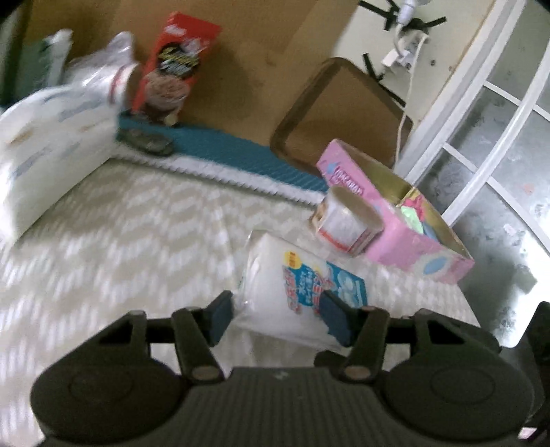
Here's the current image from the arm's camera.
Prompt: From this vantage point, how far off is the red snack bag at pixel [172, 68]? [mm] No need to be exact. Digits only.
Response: 292

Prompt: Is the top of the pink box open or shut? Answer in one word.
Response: Open

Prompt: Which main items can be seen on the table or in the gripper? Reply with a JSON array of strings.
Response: ["white packet", "pink box", "can-like container", "red package", "white bag", "zigzag tablecloth"]

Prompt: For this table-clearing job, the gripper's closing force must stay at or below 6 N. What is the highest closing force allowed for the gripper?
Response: 6 N

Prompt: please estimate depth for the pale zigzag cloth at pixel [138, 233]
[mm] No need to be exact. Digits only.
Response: 176

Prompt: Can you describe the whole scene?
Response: A black gripper holds a white packet with blue and yellow markings above a table covered with a pale zigzag cloth. Behind it are a pink box, a can-like container, a red package and a white bag. A brown wooden surface and glass panes in a white frame are in the background.

